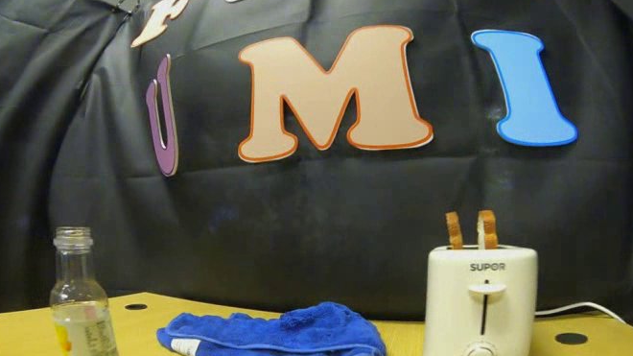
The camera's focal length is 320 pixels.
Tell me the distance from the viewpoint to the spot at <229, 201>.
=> About 637 mm.
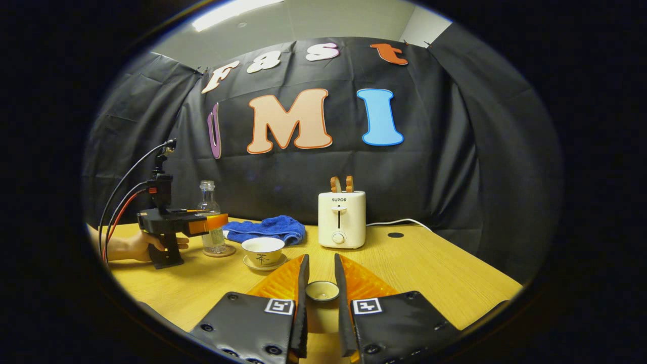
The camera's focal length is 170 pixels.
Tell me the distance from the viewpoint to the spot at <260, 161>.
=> About 665 mm.
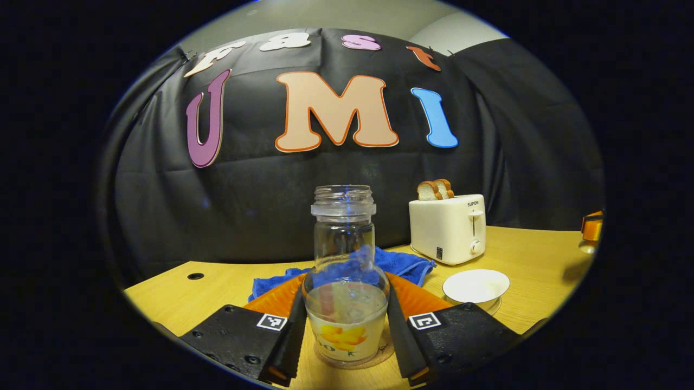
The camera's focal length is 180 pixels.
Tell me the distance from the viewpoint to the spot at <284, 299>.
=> About 86 mm.
